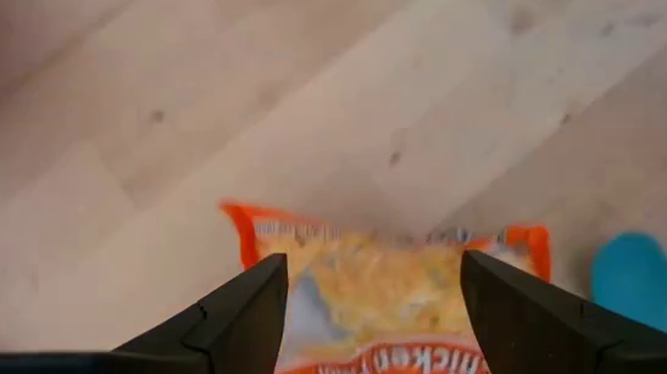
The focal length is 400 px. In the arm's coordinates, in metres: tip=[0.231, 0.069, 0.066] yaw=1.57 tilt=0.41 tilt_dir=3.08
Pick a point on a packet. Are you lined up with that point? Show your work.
Packet: at (382, 351)
Where the gripper would land: (361, 253)
Gap right in the image ≈ 0.007 m
Gap up in the image ≈ -0.033 m
Image right, in the arm's axes = (cos(yaw), sin(yaw)) = (cos(1.57), sin(1.57)) = (0.001, 1.000)
Image up, in the arm's axes = (-sin(yaw), cos(yaw)) = (-1.000, 0.001)
Move = gap right × image right + gap up × image up = 0.007 × (0.001, 1.000) + (-0.033) × (-1.000, 0.001) = (0.033, 0.007) m
Target = tip + move = (0.231, 0.069) + (0.033, 0.007) = (0.264, 0.076) m
Length of the move = √(0.033² + 0.007²) = 0.034 m
Lined up (within 0.02 m)? 0.034 ≥ 0.02, so no
